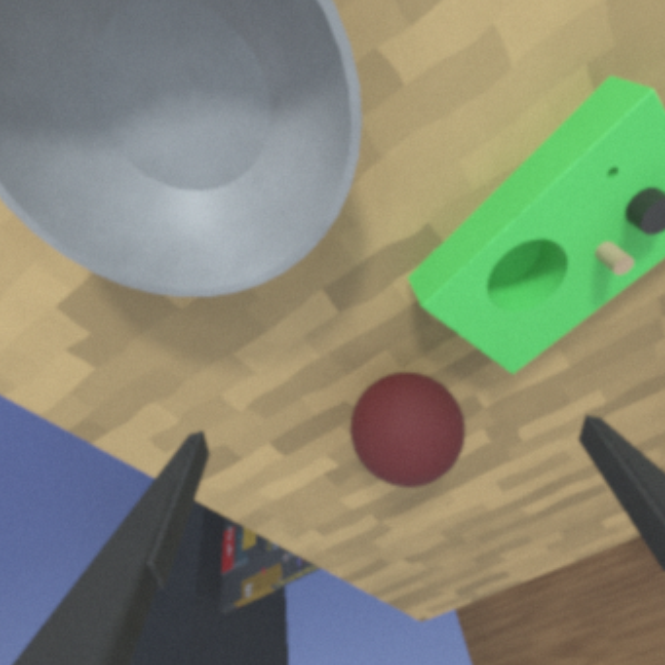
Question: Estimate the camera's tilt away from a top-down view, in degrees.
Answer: 37

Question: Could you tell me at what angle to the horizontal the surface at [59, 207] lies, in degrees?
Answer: 65

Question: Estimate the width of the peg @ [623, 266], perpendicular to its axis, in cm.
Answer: 0.8

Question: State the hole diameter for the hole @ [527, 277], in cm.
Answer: 3.3

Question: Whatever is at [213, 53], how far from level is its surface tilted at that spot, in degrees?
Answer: 0

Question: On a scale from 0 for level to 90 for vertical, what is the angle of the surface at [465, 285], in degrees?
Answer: 1

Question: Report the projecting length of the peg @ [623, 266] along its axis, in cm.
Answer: 1.3

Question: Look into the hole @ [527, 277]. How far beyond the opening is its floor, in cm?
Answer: 2.2

